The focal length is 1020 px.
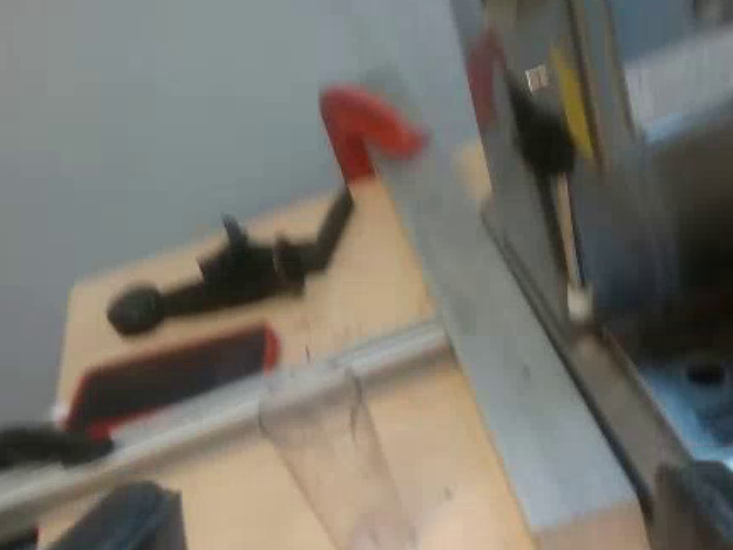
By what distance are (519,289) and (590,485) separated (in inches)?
6.43

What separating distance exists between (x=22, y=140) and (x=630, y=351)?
652mm

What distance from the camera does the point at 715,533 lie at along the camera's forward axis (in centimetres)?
9.8

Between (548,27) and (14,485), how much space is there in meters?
0.456

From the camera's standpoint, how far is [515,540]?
0.520 meters

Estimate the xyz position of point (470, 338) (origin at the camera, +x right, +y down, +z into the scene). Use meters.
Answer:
(0.060, 0.036, 0.585)

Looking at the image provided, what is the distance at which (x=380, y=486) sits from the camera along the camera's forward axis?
500mm

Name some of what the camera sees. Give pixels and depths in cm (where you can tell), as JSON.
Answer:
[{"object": "black clamp", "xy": [238, 267], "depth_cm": 76.6}, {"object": "espresso machine", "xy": [711, 134]}, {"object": "clear measuring glass", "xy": [340, 463]}, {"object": "metal rail", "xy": [168, 439], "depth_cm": 63.7}, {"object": "red clamp", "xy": [367, 127], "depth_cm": 83.6}]

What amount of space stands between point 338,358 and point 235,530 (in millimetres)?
123

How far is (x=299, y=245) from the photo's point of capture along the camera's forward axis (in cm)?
79.2

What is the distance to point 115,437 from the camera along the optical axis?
0.653 meters

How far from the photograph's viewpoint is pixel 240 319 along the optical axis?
0.756 m

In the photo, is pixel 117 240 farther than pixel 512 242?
Yes

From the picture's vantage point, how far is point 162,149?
1.000m

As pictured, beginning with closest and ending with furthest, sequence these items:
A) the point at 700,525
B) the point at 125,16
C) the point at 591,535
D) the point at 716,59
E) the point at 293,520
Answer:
1. the point at 700,525
2. the point at 716,59
3. the point at 591,535
4. the point at 293,520
5. the point at 125,16

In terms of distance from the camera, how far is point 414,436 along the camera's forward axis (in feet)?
1.980

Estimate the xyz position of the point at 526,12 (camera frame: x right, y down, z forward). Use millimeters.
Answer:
(61, -101, 398)

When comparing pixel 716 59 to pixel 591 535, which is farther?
pixel 591 535
